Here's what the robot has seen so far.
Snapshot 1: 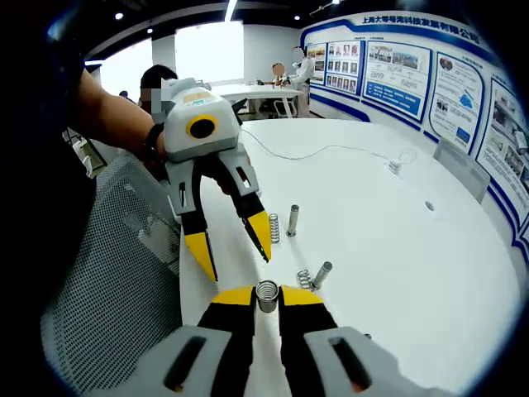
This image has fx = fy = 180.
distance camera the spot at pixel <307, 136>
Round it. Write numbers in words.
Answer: Sixty centimetres
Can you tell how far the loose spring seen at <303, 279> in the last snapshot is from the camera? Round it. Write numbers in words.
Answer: Twenty-two centimetres
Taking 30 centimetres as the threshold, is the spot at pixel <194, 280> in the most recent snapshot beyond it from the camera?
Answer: No
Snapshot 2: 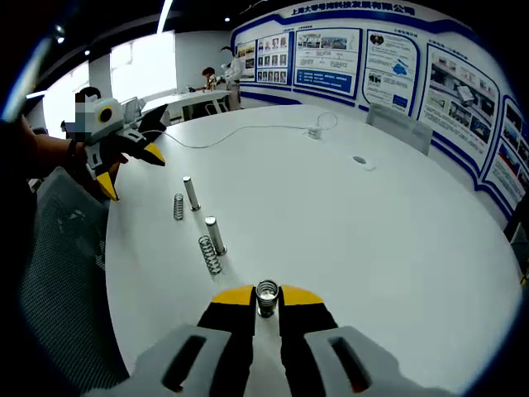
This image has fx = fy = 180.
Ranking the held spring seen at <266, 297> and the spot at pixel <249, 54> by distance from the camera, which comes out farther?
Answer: The spot at pixel <249, 54>
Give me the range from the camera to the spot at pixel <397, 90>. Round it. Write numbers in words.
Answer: One hundred twenty-one centimetres
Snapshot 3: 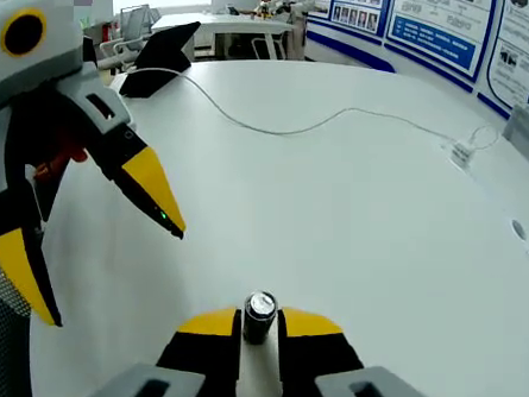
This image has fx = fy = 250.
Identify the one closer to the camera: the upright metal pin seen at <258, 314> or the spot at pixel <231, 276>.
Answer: The upright metal pin seen at <258, 314>
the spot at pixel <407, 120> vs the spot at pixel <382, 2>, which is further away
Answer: The spot at pixel <382, 2>
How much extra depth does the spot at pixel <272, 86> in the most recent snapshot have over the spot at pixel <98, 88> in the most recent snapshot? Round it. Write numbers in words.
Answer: Thirty-five centimetres
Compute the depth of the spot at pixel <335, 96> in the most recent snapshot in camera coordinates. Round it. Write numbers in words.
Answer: Forty-six centimetres
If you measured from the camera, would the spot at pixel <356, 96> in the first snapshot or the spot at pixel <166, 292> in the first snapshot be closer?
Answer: The spot at pixel <166, 292> in the first snapshot
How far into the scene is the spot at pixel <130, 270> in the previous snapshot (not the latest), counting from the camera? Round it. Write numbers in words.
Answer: Seventeen centimetres
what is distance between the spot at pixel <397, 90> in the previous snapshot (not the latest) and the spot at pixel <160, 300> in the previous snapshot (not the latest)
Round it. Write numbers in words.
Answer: Two hundred thirty-three centimetres
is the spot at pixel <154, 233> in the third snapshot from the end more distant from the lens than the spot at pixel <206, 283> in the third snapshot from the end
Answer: Yes
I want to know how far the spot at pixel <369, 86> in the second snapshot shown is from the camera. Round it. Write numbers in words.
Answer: One hundred forty-eight centimetres
